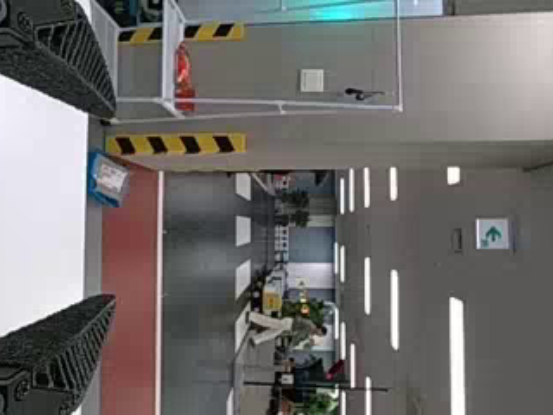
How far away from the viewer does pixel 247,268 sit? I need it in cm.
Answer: Estimated at 818.9 cm.
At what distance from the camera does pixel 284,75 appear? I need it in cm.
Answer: Maybe 202.5 cm.
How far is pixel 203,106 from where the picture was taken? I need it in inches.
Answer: Depth: 78.4 in.
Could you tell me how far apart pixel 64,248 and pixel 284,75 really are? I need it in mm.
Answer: My estimate is 1776 mm.
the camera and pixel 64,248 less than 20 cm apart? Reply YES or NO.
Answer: NO
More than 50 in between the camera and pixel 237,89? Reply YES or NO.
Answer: YES
